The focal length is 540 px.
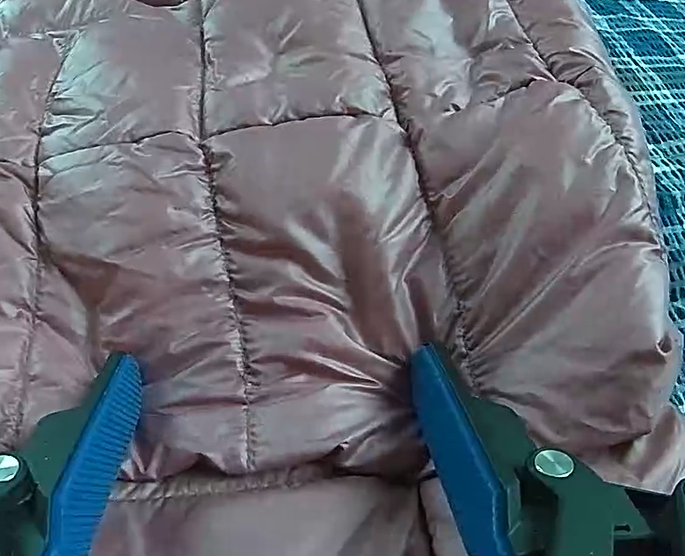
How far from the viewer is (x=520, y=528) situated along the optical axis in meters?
0.07

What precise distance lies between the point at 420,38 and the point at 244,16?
0.208 ft

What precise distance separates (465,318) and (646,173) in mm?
60

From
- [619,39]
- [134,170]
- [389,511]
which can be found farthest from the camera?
[619,39]

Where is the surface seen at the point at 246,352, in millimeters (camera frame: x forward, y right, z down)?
(112, -20, 16)

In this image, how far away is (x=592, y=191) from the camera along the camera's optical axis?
11.4cm

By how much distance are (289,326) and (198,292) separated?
0.85 inches

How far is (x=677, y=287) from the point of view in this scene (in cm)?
12.7

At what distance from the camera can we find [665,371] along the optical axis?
0.09 meters

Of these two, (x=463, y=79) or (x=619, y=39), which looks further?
(x=619, y=39)

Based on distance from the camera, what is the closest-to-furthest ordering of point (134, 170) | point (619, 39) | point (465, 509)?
point (465, 509) < point (134, 170) < point (619, 39)

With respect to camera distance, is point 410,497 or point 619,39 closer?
point 410,497

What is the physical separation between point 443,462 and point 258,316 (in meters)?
0.05

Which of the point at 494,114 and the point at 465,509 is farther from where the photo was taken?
the point at 494,114

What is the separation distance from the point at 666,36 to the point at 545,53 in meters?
0.11

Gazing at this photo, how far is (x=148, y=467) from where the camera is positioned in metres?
0.10

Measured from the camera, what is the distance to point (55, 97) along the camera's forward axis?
0.490 feet

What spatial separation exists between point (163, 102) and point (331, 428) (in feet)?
0.34

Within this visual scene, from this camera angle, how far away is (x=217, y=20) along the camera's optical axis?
0.17 metres

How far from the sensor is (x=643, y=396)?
0.307ft

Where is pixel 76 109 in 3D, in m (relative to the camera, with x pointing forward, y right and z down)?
(0.145, -0.080, -0.051)

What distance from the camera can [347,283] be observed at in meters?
0.12

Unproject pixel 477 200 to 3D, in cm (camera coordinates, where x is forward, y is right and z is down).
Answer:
(12.1, 3.1, -1.7)
